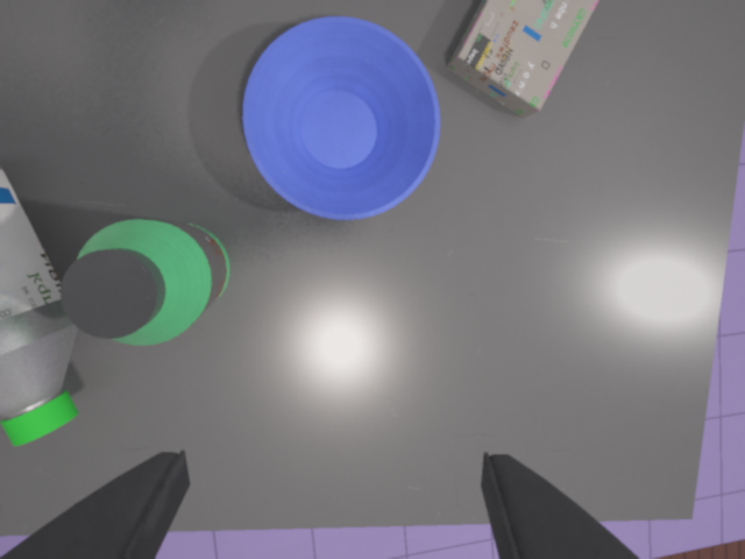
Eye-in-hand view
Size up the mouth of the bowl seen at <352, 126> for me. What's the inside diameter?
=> Roughly 10 centimeters
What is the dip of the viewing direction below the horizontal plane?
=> Roughly 79°
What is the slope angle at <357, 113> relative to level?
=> Roughly 0°
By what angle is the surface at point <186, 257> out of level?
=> Roughly 63°
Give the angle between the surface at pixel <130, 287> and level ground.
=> Roughly 0°
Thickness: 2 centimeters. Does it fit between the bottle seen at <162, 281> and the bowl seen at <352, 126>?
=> Yes
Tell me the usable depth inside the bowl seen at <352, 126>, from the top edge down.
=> Roughly 3 centimeters
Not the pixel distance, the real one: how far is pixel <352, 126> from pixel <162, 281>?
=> Roughly 16 centimeters
